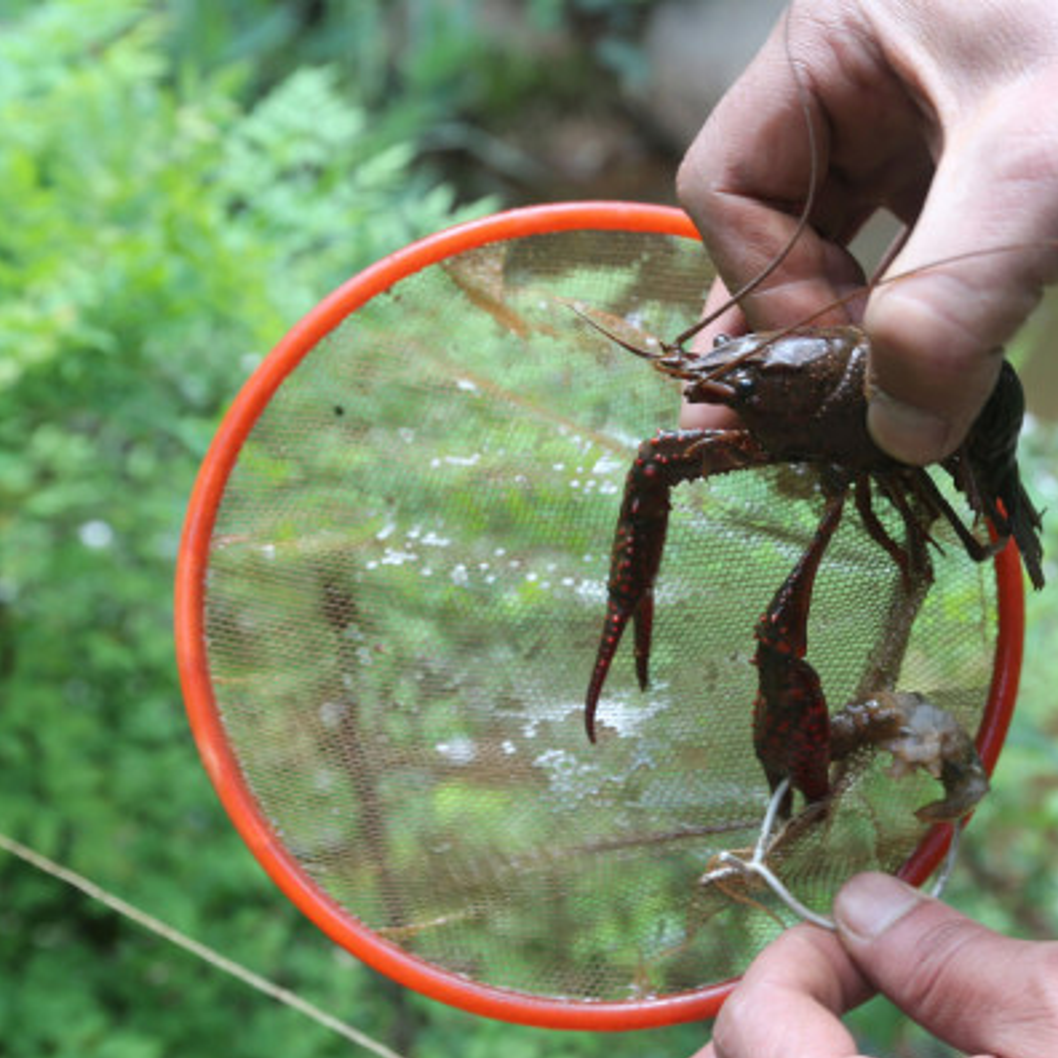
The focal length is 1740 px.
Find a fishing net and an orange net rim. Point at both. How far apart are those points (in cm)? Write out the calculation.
Fishing net: at (492, 631), depth ≈ 35.1 cm
Orange net rim: at (217, 733), depth ≈ 32.4 cm
Difference in the image plane ≈ 5.1 cm
Depth difference = 35.1 - 32.4 = 2.7 cm
Distance = √(difference in the image plane² + depth difference²) = √(5.1² + 2.7²) = 5.8 cm
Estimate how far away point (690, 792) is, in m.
0.344
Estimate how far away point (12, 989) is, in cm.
43.9
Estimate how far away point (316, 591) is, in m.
0.346
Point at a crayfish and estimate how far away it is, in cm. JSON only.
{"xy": [853, 471], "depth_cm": 31.3}
